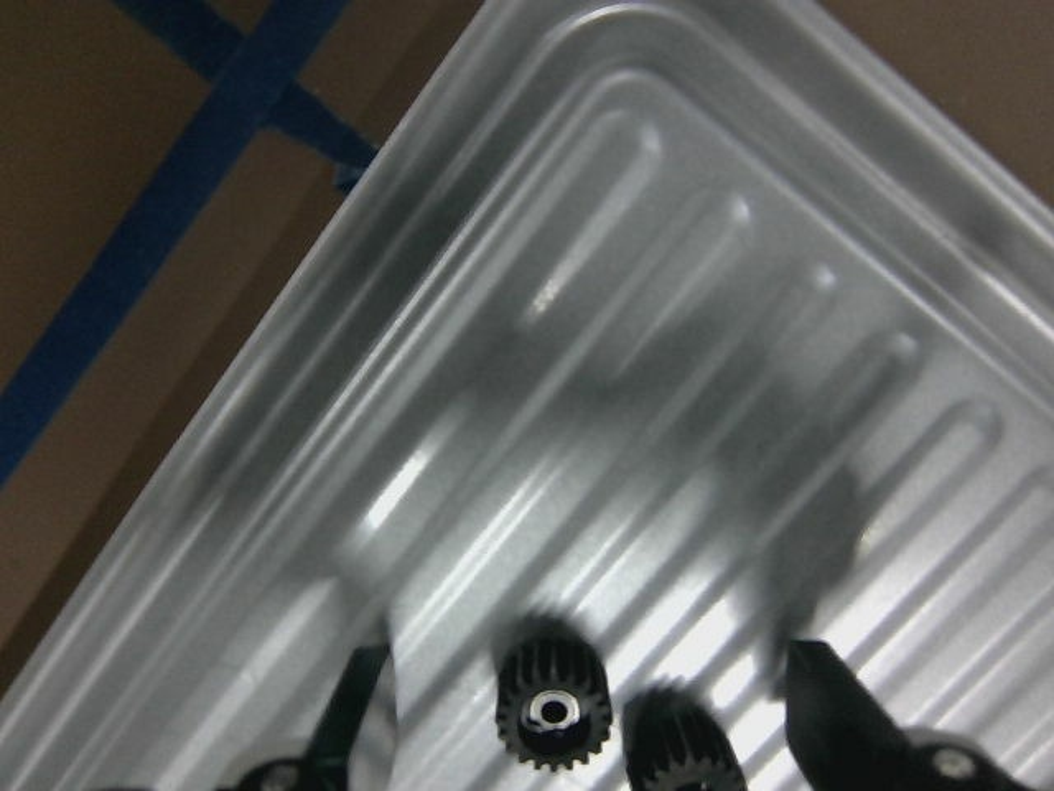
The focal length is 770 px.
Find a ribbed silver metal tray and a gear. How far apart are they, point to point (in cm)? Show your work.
Ribbed silver metal tray: at (661, 353), depth ≈ 13.7 cm
Gear: at (554, 704), depth ≈ 14.3 cm
Offset in the image plane ≈ 6.8 cm
Depth offset = 14.3 - 13.7 = 0.6 cm
Total distance = √(offset in the image plane² + depth offset²) = √(6.8² + 0.6²) = 6.8 cm
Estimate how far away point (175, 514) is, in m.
0.141
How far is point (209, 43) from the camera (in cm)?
12.8
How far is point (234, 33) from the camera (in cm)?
12.8
